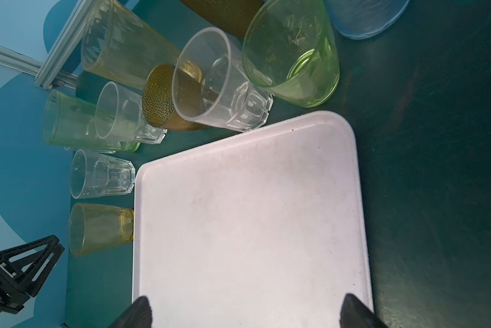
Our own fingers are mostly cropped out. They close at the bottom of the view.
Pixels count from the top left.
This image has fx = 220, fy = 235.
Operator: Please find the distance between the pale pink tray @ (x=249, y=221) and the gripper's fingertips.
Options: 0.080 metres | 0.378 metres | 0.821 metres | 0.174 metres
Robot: 0.174 metres
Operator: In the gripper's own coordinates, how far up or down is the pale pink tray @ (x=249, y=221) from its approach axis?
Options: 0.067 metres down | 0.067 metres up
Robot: 0.067 metres down
